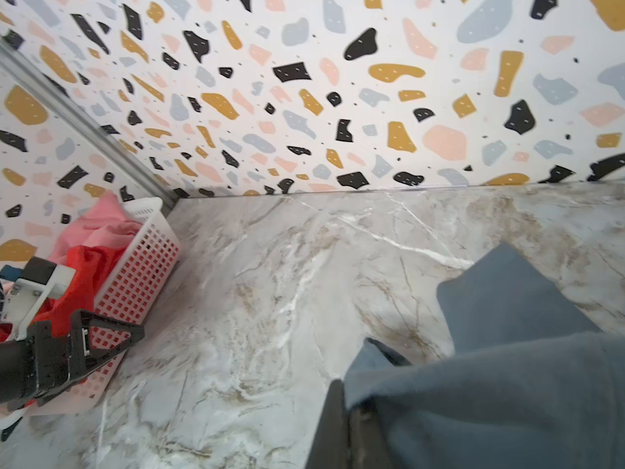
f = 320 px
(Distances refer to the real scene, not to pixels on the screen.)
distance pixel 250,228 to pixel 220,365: 22.9 cm
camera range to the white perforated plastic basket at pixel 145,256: 59.1 cm
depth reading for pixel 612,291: 27.1 cm
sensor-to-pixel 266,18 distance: 37.4 cm
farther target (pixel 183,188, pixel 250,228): Pixel 183,188
